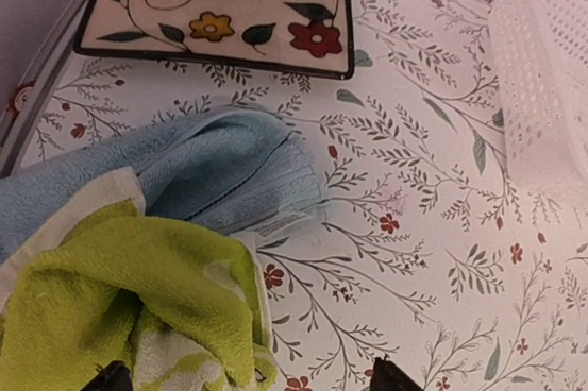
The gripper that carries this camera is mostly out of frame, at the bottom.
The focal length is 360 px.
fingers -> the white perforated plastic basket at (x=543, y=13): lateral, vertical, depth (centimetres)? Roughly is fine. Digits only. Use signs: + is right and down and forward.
21, -13, 15

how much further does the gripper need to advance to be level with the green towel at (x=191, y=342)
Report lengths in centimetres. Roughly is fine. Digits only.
4

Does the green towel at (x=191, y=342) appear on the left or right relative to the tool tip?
left

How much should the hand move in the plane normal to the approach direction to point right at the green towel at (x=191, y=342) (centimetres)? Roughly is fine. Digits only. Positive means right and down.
-2, 3

